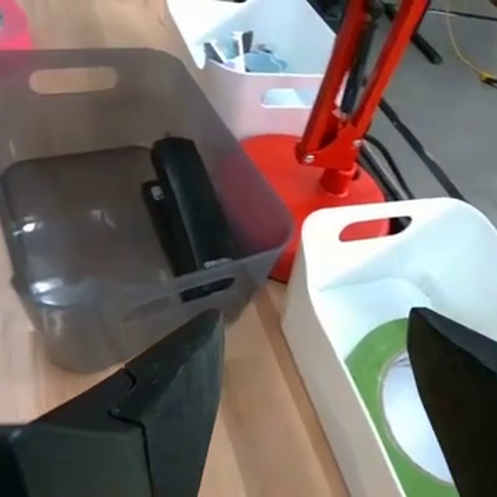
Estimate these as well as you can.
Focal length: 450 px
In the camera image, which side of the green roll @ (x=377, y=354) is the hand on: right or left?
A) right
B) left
B
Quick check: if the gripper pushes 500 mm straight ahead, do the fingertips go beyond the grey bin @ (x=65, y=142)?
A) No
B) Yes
B
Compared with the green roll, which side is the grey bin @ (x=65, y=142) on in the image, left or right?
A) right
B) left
B
